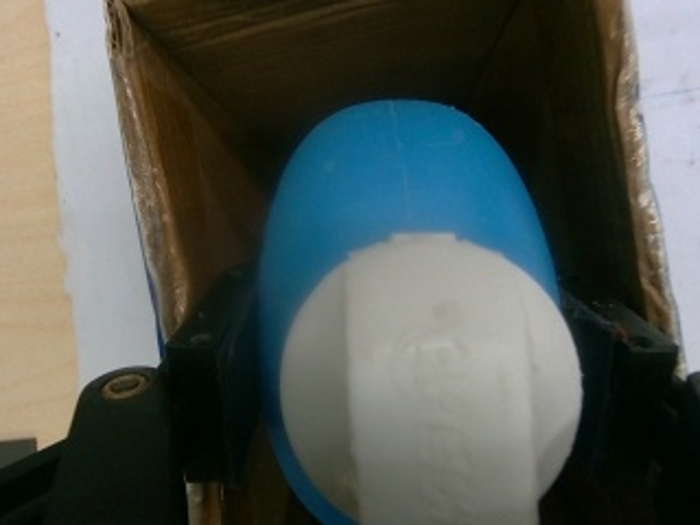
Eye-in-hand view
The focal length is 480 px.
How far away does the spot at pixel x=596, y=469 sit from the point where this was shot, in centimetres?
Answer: 7.6 centimetres
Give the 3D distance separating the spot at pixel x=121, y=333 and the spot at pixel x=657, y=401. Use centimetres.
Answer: 26.7 centimetres
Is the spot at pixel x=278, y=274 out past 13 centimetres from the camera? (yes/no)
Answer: no
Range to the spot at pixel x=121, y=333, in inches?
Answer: 10.6 inches
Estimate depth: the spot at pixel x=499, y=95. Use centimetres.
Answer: 15.4 centimetres
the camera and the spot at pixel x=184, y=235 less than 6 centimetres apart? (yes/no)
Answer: no
